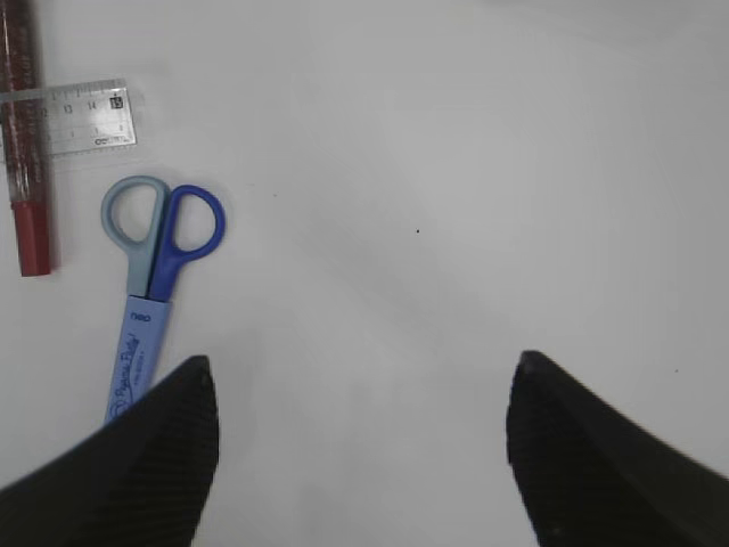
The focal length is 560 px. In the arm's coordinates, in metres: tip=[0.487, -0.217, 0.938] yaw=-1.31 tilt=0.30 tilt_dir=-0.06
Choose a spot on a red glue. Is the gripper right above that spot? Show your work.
Red glue: at (21, 137)
Spot straight below the gripper: (325, 260)
Offset right in the image ≈ -0.129 m
Offset up in the image ≈ 0.057 m
Image right, in the arm's axes = (cos(yaw), sin(yaw)) = (cos(-1.31), sin(-1.31)) = (0.258, -0.966)
Image up, in the arm's axes = (-sin(yaw), cos(yaw)) = (0.966, 0.258)
Move = offset right * image right + offset up * image up = -0.129 * (0.258, -0.966) + 0.057 * (0.966, 0.258) = (0.022, 0.139) m
New position = tip + move = (0.487, -0.217) + (0.022, 0.139) = (0.509, -0.078) m
Distance to move = sqrt(0.022^2 + 0.139^2) = 0.141 m
Lined up (within 0.02 m)? 0.141 >= 0.02, so no
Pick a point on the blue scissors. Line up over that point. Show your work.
Blue scissors: at (158, 267)
Spot straight below the gripper: (325, 260)
Offset right in the image ≈ -0.076 m
Offset up in the image ≈ -0.001 m
Image right, in the arm's axes = (cos(yaw), sin(yaw)) = (cos(-1.31), sin(-1.31)) = (0.258, -0.966)
Image up, in the arm's axes = (-sin(yaw), cos(yaw)) = (0.966, 0.258)
Move = offset right * image right + offset up * image up = -0.076 * (0.258, -0.966) + (-0.001) * (0.966, 0.258) = (-0.021, 0.073) m
New position = tip + move = (0.487, -0.217) + (-0.021, 0.073) = (0.466, -0.144) m
Distance to move = sqrt((-0.021)^2 + 0.073^2) = 0.076 m
Lined up before moving (within 0.02 m)? 0.076 >= 0.02, so no
